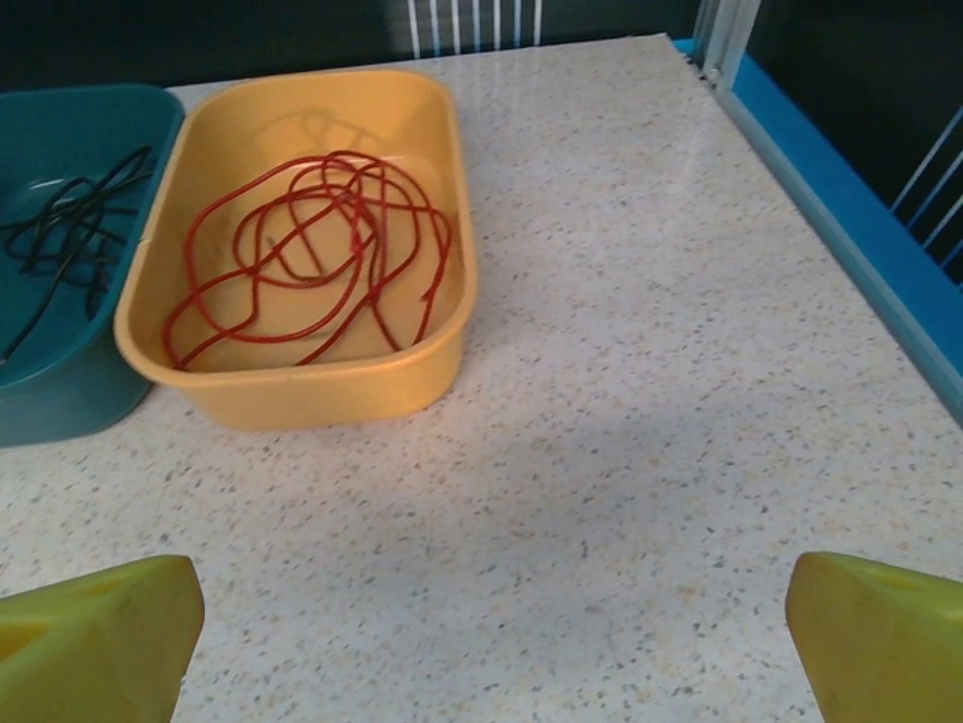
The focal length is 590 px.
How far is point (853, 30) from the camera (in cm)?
41.2
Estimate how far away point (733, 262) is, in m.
0.365
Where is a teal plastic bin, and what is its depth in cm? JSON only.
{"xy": [68, 384], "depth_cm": 25.9}
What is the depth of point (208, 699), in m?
0.229
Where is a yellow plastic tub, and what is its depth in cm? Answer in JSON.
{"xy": [396, 116], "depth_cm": 39.9}
